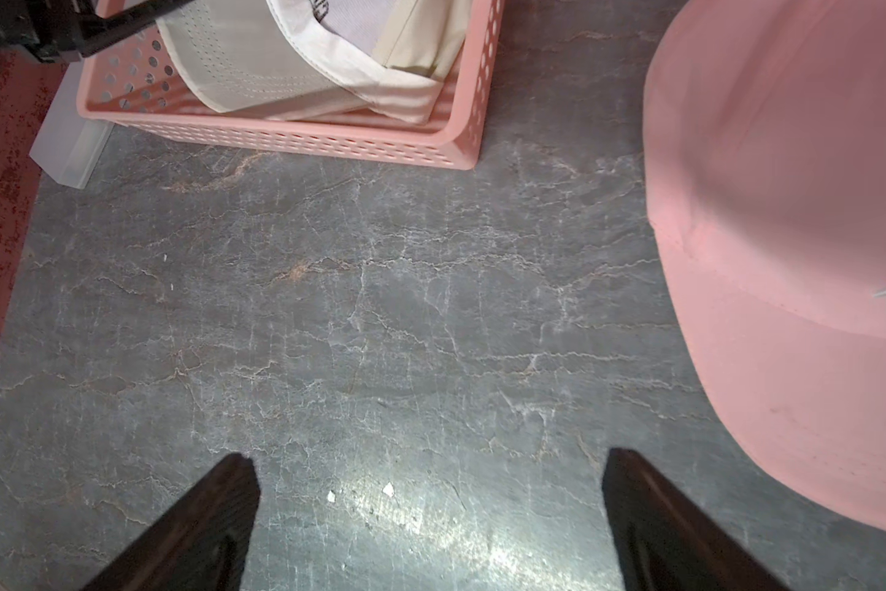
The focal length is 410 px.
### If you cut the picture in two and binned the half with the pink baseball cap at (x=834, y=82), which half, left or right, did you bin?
right

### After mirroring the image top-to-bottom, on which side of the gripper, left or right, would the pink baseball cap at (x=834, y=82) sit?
right

